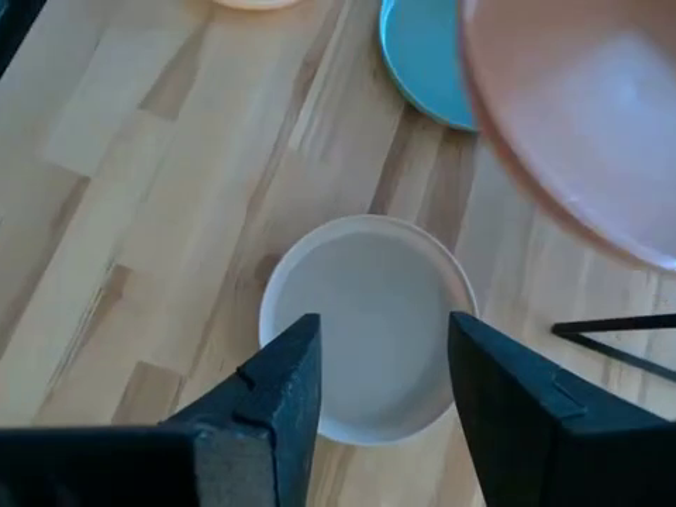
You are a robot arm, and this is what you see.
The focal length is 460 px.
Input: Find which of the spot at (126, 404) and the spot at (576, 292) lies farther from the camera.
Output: the spot at (576, 292)
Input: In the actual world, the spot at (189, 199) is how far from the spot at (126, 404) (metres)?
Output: roughly 0.166m
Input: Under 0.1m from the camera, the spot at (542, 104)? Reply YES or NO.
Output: NO
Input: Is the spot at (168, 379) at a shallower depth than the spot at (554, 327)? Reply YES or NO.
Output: YES
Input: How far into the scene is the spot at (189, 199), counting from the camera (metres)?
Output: I'd estimate 0.378m.
